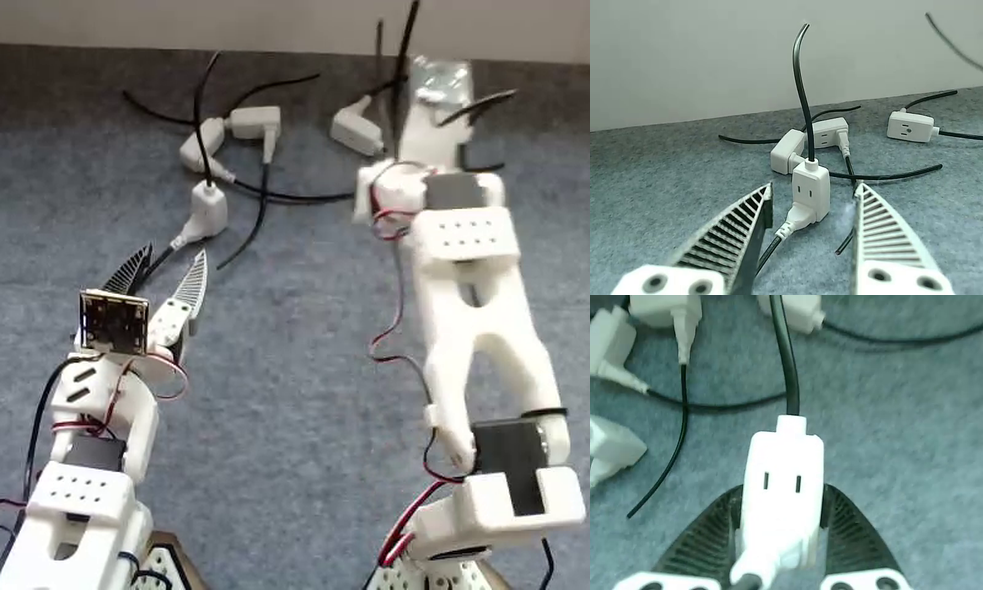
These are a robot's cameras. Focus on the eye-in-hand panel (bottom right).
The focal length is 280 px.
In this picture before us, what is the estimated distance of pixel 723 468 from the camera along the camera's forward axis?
0.236 meters

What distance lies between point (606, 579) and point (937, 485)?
11.18 inches

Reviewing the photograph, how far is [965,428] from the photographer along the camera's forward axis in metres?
0.219

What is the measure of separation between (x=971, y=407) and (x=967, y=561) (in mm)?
118

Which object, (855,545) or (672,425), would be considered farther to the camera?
(672,425)

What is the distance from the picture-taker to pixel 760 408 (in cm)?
23.9

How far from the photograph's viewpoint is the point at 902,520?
21.6 centimetres

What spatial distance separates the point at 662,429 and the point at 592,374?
71 mm

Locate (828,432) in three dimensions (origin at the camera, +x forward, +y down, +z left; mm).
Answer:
(230, -8, -28)

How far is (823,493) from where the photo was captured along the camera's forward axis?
0.121 metres

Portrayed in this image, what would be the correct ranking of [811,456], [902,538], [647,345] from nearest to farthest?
1. [811,456]
2. [902,538]
3. [647,345]

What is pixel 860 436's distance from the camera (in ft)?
0.745

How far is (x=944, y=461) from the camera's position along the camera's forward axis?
8.59 inches

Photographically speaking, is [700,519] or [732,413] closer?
[700,519]

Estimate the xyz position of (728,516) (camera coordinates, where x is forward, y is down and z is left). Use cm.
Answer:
(10.4, 2.7, 2.4)

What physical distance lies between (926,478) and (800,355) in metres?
0.145

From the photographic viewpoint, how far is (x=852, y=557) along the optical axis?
0.283 feet

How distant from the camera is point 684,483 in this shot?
9.34 inches

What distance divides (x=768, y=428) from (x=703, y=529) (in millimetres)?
148

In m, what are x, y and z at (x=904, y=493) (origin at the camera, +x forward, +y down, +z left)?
(0.218, 0.040, -0.087)

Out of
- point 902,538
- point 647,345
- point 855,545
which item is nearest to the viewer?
point 855,545

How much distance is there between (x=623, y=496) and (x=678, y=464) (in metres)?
0.055
